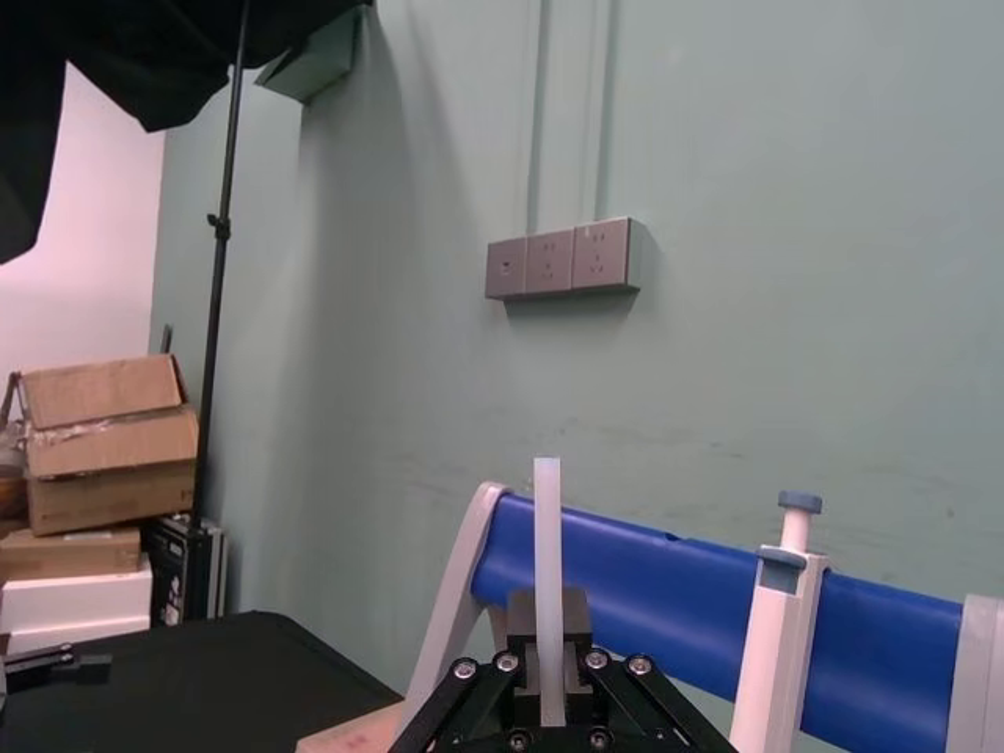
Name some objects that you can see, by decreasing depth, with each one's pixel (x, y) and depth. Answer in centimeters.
- cardboard box: [112, 443]; 165.9 cm
- cardboard box: [24, 556]; 152.0 cm
- white box: [61, 631]; 150.4 cm
- white box: [43, 603]; 148.5 cm
- black case: [187, 562]; 127.3 cm
- electrical wall socket: [505, 264]; 94.4 cm
- electrical wall socket: [549, 254]; 88.0 cm
- electrical wall socket: [606, 253]; 80.7 cm
- blue roll: [882, 667]; 25.3 cm

